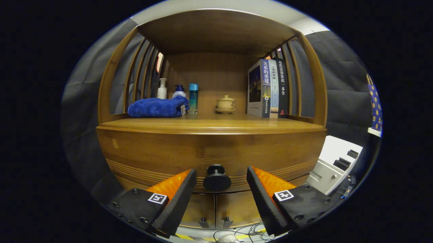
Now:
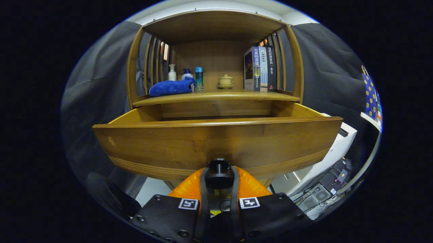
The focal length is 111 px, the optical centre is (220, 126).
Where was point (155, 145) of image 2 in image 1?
moved
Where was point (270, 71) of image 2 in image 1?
[281, 92]
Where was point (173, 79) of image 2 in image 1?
[162, 96]
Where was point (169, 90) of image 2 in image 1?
[150, 111]
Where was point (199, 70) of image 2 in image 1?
[194, 88]
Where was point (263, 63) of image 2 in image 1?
[273, 80]
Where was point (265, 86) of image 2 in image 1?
[276, 111]
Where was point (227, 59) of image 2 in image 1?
[228, 77]
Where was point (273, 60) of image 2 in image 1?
[284, 77]
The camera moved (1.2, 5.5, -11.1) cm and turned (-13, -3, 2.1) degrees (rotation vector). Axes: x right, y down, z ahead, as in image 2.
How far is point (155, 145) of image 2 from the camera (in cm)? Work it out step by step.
In image 1: it moved, so can't triangulate
Depth ≈ 14.1 cm
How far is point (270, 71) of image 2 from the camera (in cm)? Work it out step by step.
In image 1: (281, 92)
Lens distortion: too large to triangulate
Depth ≈ 39.8 cm
